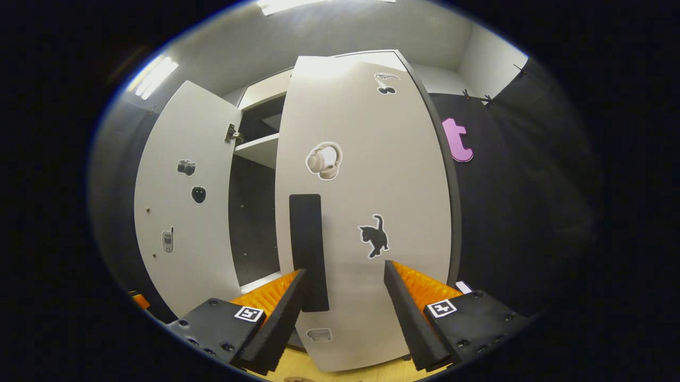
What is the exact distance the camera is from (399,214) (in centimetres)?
23.8

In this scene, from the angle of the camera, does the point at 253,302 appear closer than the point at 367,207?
Yes

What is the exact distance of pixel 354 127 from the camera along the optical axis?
10.43 inches

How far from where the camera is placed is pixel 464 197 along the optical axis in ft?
2.275

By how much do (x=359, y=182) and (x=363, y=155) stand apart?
0.050 m

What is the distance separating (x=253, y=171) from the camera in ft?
1.647

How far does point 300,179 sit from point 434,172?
0.215m

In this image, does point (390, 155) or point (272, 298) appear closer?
point (272, 298)

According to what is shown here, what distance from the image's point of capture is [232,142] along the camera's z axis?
1.281 ft

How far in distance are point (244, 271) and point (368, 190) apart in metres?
0.463

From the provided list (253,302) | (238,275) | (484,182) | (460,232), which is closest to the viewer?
(253,302)

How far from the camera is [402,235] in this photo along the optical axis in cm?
23.2

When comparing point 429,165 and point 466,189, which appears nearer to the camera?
point 429,165

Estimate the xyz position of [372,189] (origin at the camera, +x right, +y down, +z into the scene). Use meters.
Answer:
(0.046, -0.010, 0.247)

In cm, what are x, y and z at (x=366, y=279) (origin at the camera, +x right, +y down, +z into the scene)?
(3.9, 14.6, 22.7)

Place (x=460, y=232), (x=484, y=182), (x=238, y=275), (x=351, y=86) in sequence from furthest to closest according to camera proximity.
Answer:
(x=484, y=182) > (x=238, y=275) > (x=351, y=86) > (x=460, y=232)

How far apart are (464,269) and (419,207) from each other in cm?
78.8

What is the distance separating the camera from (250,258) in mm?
452

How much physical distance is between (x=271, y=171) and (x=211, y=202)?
307mm

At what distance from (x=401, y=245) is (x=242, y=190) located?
17.96 inches

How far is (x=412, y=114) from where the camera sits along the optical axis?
260 millimetres

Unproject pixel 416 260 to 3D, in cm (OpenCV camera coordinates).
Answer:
(11.5, 11.2, 22.3)

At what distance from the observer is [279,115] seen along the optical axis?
505mm
